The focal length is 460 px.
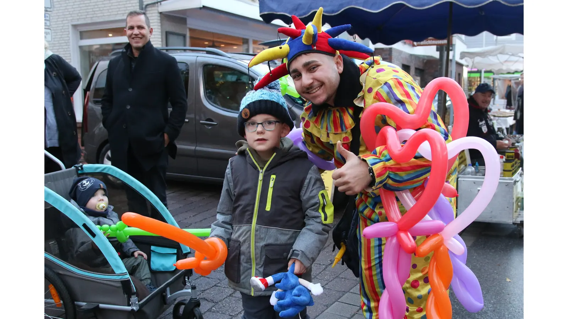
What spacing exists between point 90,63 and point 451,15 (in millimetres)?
9922

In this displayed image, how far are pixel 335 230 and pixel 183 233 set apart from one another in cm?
85

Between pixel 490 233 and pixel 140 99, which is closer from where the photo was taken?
pixel 140 99

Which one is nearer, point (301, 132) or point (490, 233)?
point (301, 132)

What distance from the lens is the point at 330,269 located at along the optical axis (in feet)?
13.2

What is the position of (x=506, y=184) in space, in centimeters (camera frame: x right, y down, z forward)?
(233, 27, 480)

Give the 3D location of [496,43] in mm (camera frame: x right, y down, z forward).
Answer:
(8909, -4881, 19234)

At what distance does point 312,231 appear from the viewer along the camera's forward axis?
204cm

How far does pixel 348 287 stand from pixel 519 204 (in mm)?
2684

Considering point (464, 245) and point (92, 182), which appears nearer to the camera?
point (464, 245)

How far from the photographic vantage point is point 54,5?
11.9 m

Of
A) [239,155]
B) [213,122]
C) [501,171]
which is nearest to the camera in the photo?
[239,155]

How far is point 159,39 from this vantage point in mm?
10891

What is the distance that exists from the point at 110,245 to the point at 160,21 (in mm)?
9329

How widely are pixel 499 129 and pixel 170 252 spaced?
23.3 ft

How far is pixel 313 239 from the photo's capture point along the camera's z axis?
2.01 m

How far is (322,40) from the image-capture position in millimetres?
1993

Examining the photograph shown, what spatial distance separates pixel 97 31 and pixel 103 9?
0.70 m

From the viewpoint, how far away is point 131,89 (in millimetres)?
3906

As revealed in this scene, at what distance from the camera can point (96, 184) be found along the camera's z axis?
10.2ft

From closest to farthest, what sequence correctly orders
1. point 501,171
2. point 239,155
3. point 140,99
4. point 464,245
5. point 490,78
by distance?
point 464,245 < point 239,155 < point 140,99 < point 501,171 < point 490,78

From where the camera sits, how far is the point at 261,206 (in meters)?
2.09

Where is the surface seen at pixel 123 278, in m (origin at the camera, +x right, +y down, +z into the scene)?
(-0.88, 0.65, 2.53)
